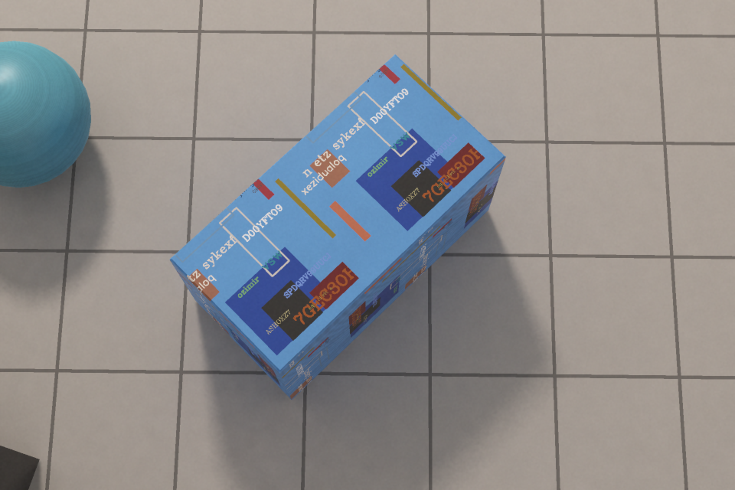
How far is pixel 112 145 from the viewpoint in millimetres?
567

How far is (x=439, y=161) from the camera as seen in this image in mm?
484

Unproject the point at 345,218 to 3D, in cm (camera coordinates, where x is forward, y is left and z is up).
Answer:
(47.8, 0.9, 1.1)

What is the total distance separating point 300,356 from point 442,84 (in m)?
0.176

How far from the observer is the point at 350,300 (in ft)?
1.536

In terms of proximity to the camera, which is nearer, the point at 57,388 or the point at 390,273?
the point at 390,273

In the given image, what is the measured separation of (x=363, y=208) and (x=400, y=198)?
16mm

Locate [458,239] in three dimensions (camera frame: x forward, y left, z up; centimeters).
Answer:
(55.3, -4.3, 0.3)

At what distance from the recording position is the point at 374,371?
53.6 centimetres

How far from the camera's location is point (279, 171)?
483 mm

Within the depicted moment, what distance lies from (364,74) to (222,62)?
7.1 centimetres

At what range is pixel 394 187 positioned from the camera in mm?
481

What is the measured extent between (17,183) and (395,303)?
0.181 m

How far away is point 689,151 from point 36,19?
330mm

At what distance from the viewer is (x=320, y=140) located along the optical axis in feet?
1.598

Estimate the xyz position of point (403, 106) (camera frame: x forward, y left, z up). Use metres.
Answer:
(0.491, -0.015, 0.058)

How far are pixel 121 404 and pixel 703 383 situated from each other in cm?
26.7

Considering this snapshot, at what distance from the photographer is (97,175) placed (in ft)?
1.846

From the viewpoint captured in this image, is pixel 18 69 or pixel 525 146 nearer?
pixel 18 69

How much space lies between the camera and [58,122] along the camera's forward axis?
51.4 centimetres
